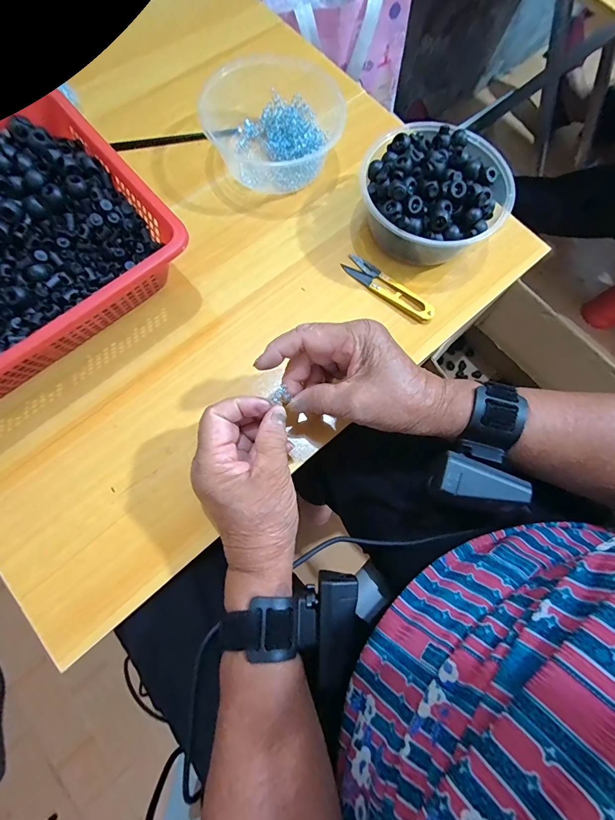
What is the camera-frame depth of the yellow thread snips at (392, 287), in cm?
36.6
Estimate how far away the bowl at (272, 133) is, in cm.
38.6
